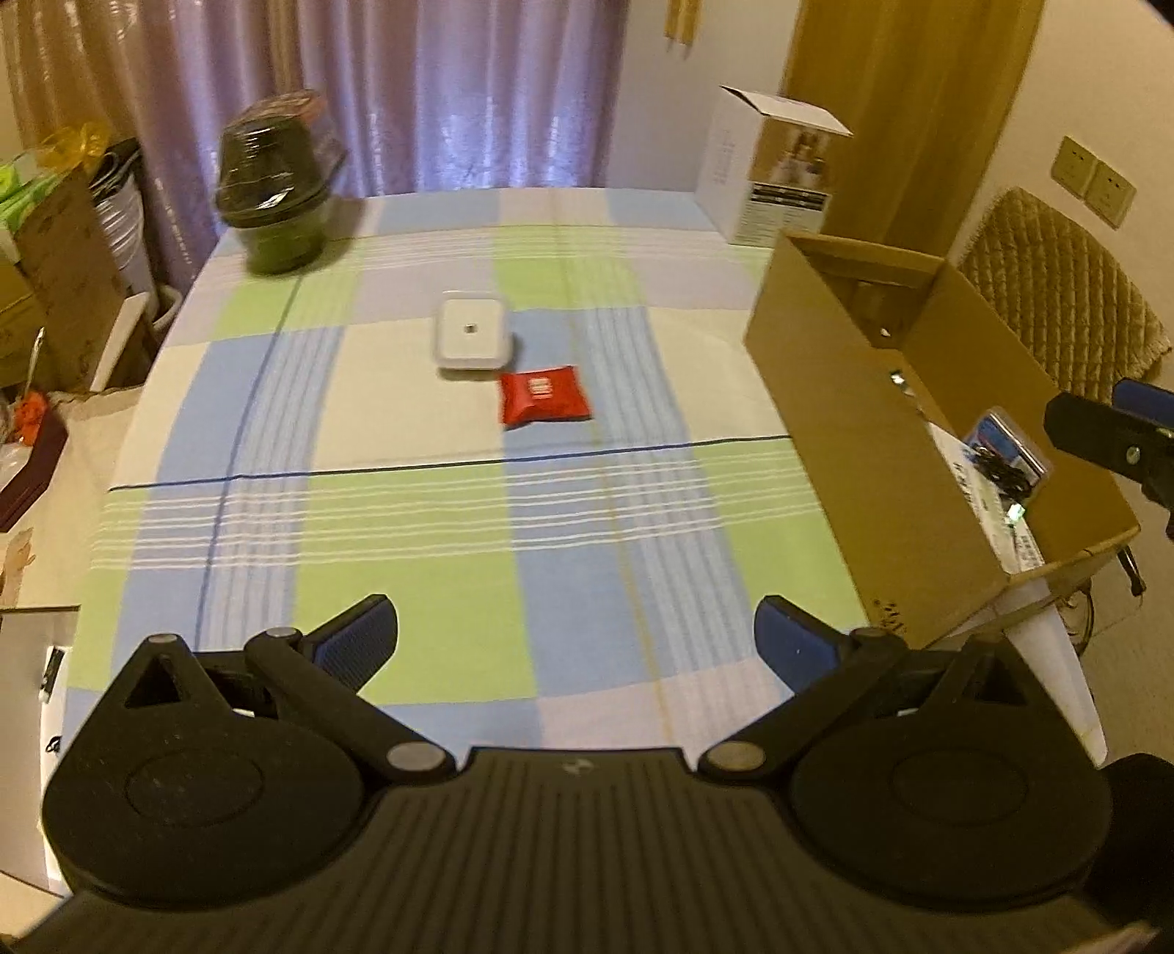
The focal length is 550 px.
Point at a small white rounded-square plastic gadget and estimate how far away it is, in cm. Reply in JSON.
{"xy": [472, 340], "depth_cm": 42.5}
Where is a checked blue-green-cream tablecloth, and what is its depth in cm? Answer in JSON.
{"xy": [412, 544], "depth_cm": 34.7}
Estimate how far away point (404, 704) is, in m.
0.281
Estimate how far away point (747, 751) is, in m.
0.061
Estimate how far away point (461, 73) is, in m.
1.154
